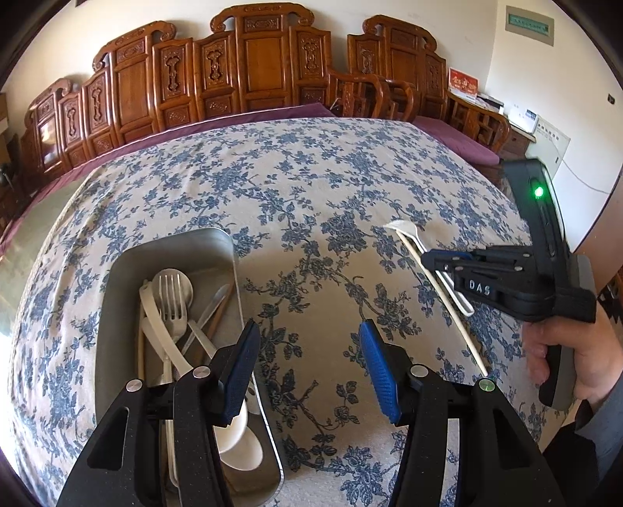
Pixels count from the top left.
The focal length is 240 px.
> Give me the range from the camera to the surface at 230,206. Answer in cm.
29.4 centimetres
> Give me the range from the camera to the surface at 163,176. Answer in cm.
35.8 centimetres
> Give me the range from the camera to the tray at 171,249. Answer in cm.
19.3 centimetres
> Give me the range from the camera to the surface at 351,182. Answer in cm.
34.0 centimetres
